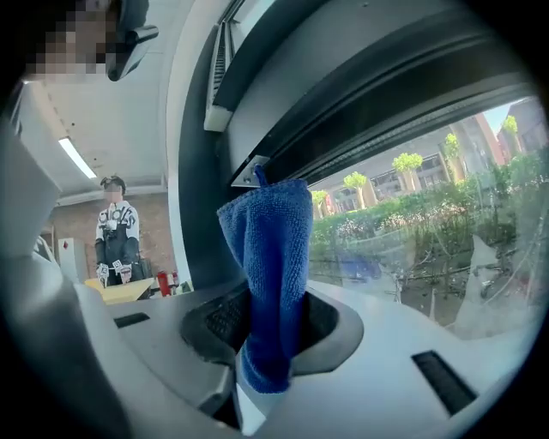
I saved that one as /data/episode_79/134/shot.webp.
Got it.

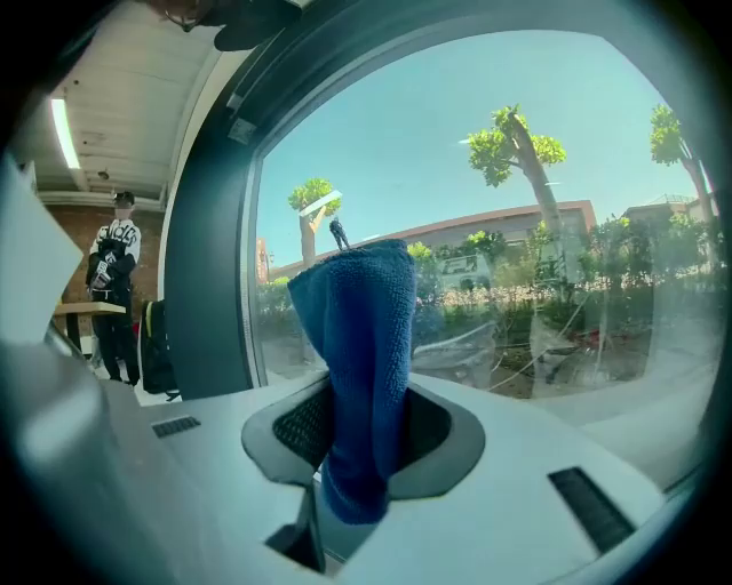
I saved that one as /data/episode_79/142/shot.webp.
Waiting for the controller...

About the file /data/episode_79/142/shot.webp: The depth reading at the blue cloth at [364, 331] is 0.08 m.
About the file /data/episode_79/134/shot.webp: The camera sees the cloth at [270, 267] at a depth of 0.07 m.
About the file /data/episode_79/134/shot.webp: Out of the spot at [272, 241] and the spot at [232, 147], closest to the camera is the spot at [272, 241].
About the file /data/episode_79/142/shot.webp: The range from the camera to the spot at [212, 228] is 0.22 m.
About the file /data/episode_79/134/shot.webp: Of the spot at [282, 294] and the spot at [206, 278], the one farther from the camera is the spot at [206, 278].
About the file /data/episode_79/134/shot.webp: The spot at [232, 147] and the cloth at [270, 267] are 0.11 m apart.
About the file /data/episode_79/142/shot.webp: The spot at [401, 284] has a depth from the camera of 0.08 m.
